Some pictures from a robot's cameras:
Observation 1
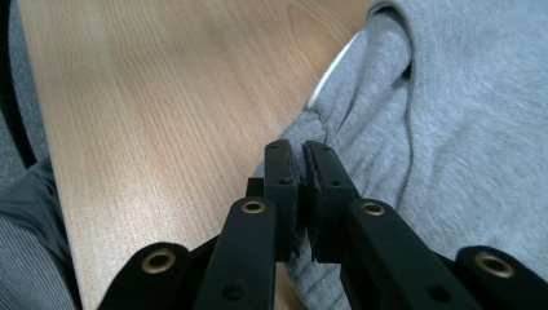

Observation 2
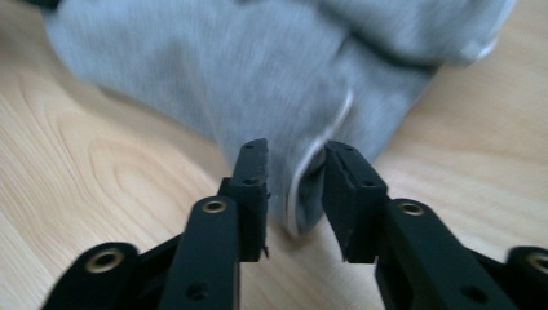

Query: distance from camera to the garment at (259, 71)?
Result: 0.134 m
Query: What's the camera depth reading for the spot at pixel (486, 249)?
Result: 0.115 m
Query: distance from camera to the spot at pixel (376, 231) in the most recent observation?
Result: 0.075 m
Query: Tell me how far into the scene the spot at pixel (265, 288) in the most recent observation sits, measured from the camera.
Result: 0.109 m
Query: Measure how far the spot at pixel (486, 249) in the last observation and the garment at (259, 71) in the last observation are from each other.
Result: 0.125 m
